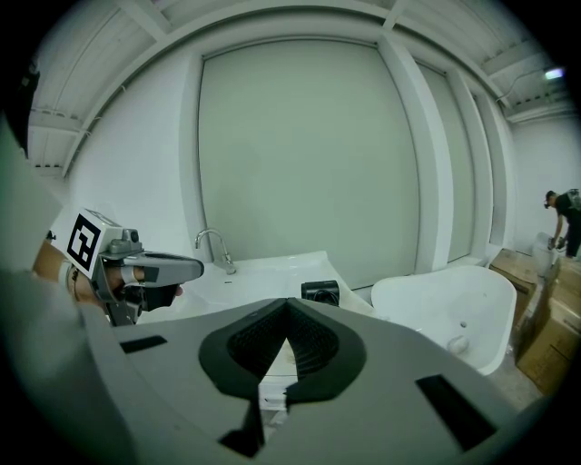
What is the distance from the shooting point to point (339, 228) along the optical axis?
0.841 metres

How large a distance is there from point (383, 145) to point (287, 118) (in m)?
0.665

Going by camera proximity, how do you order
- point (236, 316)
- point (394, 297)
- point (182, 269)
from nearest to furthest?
point (236, 316), point (182, 269), point (394, 297)

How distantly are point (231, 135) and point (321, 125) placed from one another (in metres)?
0.576

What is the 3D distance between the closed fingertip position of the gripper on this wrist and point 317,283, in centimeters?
34.3

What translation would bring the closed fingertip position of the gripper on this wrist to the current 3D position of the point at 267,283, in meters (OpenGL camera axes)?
(-0.104, -0.196, -0.511)

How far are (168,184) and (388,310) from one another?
1533 millimetres

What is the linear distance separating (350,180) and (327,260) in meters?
0.514

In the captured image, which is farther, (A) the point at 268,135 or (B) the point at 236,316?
(A) the point at 268,135

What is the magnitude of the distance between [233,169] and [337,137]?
2.231 feet

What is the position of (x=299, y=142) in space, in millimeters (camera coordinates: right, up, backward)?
(50, 542, -748)

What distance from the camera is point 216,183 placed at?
2.611 ft

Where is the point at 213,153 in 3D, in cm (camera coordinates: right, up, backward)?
(-50.5, 50.7, -76.1)

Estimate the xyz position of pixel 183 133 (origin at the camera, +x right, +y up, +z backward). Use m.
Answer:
(-0.677, 0.621, -0.623)

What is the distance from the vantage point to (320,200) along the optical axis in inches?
31.92

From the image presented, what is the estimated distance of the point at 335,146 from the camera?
2.463 ft

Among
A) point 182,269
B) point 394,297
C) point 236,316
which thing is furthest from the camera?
point 394,297

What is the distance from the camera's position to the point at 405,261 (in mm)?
882

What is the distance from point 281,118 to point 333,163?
0.435m

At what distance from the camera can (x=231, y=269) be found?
653mm

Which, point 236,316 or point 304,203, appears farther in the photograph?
point 304,203

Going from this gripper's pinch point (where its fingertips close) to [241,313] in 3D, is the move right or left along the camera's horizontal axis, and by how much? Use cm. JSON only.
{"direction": "left", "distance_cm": 2.4}

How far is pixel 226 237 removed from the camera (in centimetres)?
85.6

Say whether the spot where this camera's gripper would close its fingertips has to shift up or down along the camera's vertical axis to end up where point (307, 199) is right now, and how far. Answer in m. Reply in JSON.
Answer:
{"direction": "up", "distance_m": 0.245}

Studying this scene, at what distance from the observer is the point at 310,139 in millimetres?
745

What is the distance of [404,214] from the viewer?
82.0cm
